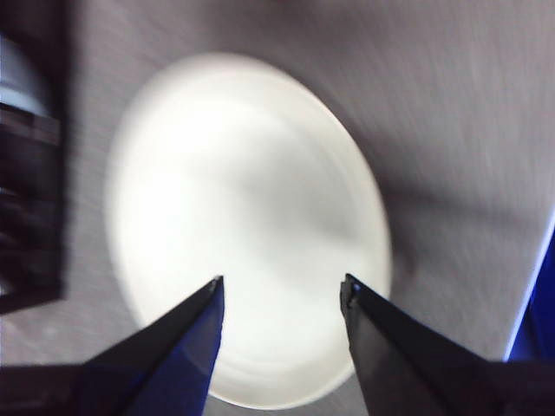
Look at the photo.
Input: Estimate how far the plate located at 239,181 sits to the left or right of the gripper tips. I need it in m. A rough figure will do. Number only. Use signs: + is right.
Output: -0.03
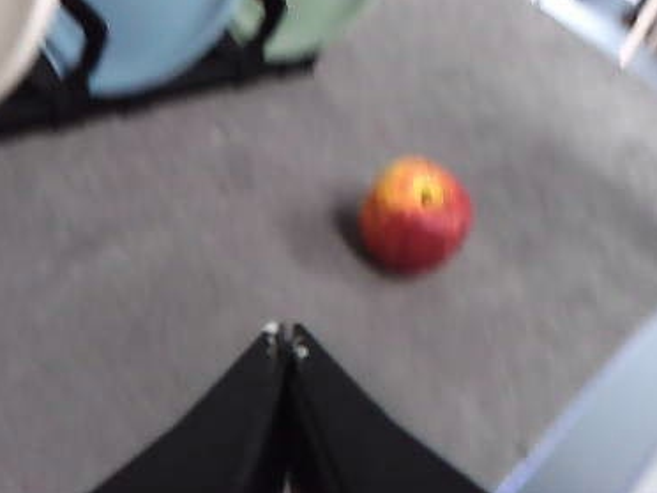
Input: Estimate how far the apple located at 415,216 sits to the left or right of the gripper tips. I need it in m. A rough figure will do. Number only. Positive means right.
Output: 0.08
